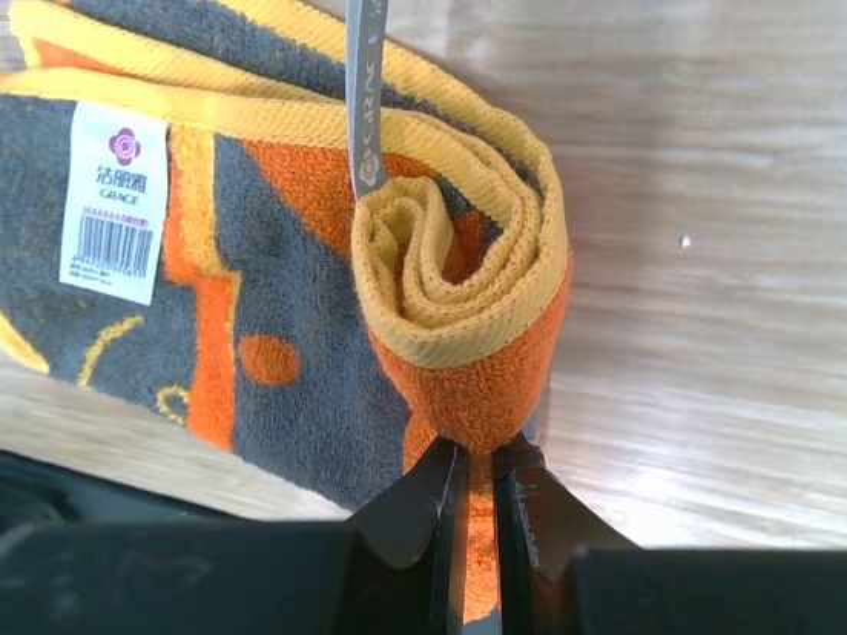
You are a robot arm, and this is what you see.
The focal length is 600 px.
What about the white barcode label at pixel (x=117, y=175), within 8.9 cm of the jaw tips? no
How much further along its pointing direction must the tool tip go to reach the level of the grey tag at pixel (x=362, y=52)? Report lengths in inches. Roughly 1.9 in.
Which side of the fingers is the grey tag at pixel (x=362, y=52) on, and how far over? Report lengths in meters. For the grey tag at pixel (x=362, y=52): 0.025 m to the left.
